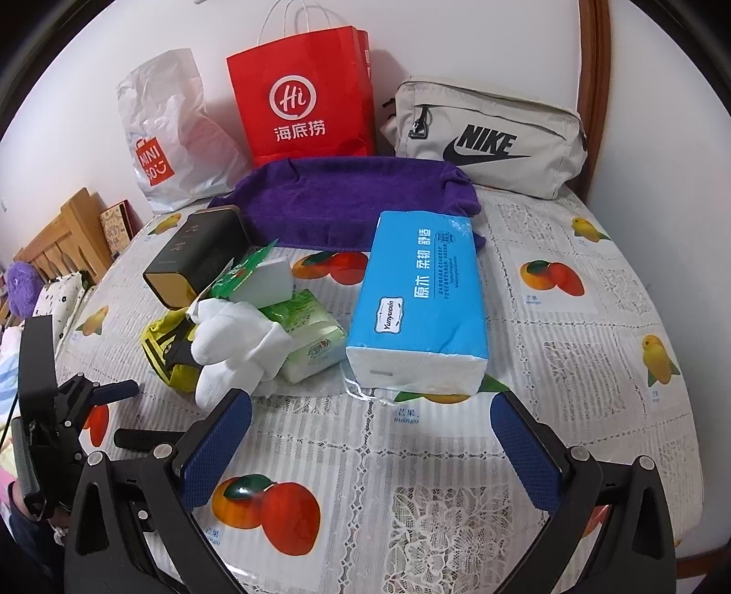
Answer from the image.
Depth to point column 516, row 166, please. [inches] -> About 14.2 inches from the camera.
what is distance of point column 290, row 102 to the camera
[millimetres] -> Somewhere near 361 millimetres.
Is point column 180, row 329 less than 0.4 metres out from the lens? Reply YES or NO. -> YES
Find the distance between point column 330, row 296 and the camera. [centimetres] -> Point column 330, row 296 sits about 26.9 centimetres away.
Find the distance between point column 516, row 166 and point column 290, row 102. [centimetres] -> approx 38.5 centimetres
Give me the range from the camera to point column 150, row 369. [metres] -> Somewhere near 0.218 metres.
